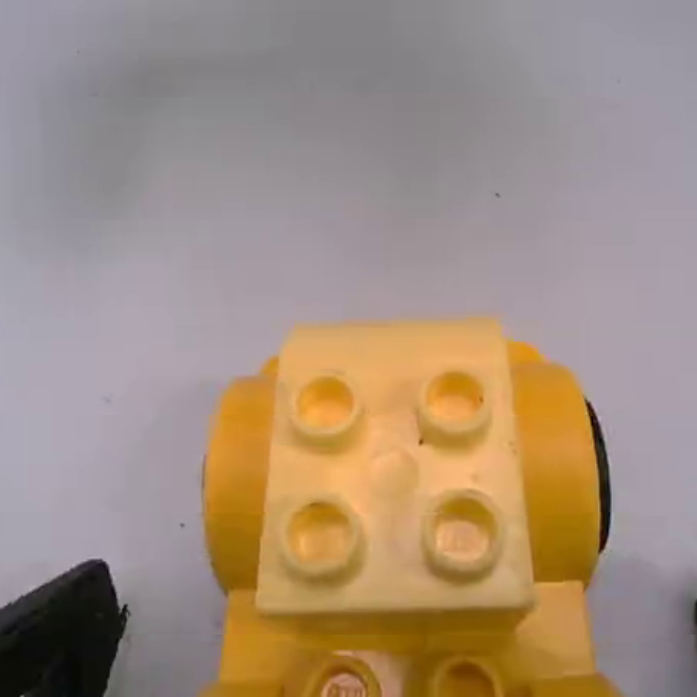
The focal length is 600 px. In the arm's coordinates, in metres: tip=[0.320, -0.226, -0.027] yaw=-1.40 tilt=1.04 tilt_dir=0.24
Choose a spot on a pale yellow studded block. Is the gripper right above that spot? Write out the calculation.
Pale yellow studded block: pixel (394, 475)
Where the gripper would land: (408, 587)
Offset right in the picture ≈ 0.002 m
Offset up in the picture ≈ 0.007 m
Picture right, in the arm's axes = (cos(yaw), sin(yaw)) = (cos(-1.40), sin(-1.40)) = (0.170, -0.985)
Picture up, in the arm's axes = (-sin(yaw), cos(yaw)) = (0.985, 0.170)
Move = offset right × picture right + offset up × picture up = 0.002 × (0.170, -0.985) + 0.007 × (0.985, 0.170) = (0.007, -0.001) m
New position = tip + move = (0.320, -0.226) + (0.007, -0.001) = (0.327, -0.227) m
Length of the move = √(0.007² + (-0.001)²) = 0.007 m
Lined up (within 0.02 m)? 0.007 < 0.02, so yes
